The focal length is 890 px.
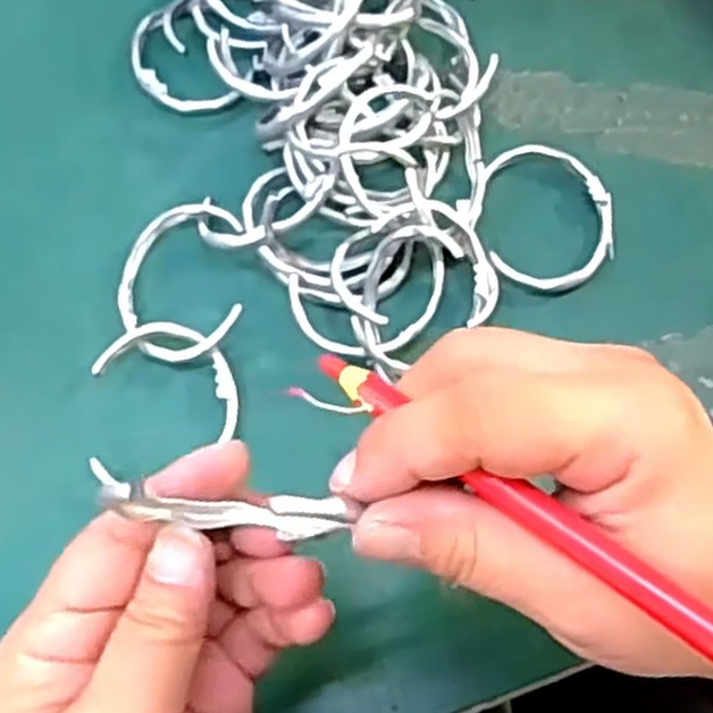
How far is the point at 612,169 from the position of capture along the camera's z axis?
0.38 m

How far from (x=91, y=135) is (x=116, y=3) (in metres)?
0.08

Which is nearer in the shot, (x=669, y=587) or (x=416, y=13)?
(x=669, y=587)

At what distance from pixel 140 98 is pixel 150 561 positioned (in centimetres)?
24.6

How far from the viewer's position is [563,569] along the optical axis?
0.20 meters

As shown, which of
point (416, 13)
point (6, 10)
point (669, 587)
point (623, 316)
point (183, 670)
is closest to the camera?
point (669, 587)

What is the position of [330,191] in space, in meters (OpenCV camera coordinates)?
(-0.010, -0.070, 0.373)

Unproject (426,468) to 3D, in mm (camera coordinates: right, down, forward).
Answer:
(16, 24, 199)

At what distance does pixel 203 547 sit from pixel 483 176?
0.20m

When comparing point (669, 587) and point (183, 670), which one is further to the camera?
point (183, 670)

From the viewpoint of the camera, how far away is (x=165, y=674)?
23.5cm

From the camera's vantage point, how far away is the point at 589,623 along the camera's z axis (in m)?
0.20

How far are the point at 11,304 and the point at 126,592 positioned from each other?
0.18 metres

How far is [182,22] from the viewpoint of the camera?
420mm

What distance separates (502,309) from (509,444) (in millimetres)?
173

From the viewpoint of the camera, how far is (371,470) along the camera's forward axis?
205mm

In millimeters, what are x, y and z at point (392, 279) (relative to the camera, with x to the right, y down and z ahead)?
(15, -32, 367)

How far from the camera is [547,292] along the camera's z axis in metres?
0.36

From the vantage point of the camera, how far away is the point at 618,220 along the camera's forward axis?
0.37 metres

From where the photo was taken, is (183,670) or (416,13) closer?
(183,670)

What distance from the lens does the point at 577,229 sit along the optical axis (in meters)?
0.37

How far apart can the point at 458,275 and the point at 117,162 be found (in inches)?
6.49

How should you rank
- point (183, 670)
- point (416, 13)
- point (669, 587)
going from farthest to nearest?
point (416, 13) → point (183, 670) → point (669, 587)
